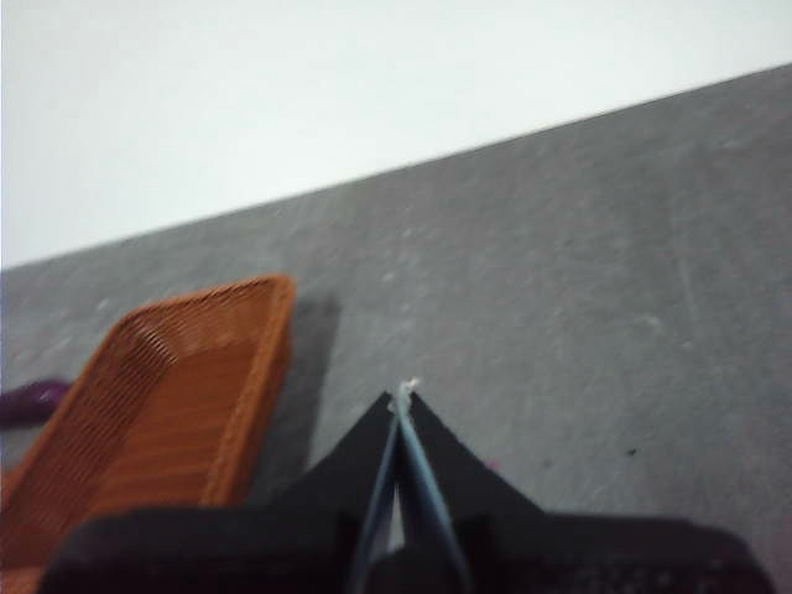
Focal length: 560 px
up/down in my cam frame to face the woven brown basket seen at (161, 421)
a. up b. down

b.

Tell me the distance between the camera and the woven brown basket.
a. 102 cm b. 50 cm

b.

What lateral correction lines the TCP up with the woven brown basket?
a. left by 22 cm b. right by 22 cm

a.

